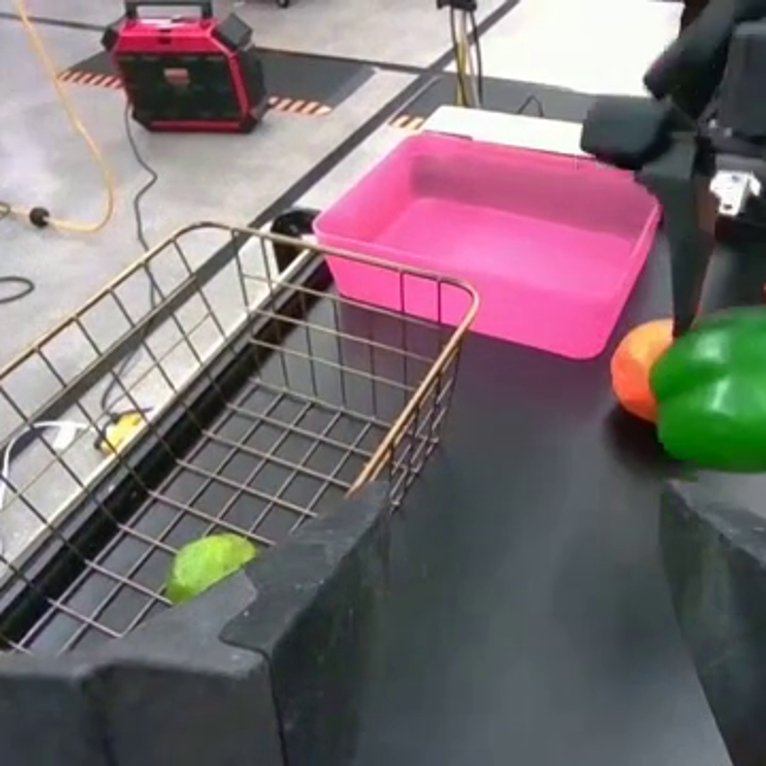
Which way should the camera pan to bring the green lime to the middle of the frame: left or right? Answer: left
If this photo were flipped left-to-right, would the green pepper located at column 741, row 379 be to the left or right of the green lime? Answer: left
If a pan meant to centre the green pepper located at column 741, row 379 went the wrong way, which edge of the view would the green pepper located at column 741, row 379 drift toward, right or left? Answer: right
